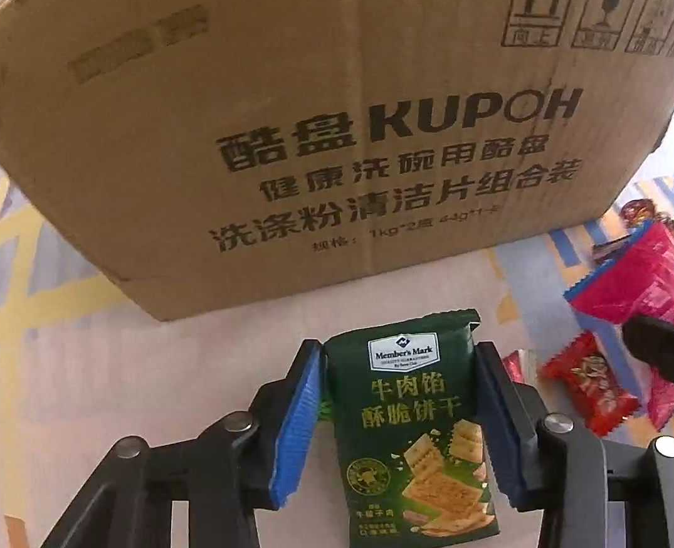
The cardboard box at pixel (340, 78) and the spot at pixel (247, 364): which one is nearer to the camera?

The nearer one is the cardboard box at pixel (340, 78).

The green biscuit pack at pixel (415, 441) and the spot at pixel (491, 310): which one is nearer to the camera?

The nearer one is the green biscuit pack at pixel (415, 441).

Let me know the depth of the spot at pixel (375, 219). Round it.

Its depth is about 13 cm.

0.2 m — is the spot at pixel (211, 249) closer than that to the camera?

Yes

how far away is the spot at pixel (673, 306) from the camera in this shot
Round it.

About 10 cm from the camera.

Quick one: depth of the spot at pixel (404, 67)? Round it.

Its depth is about 8 cm.

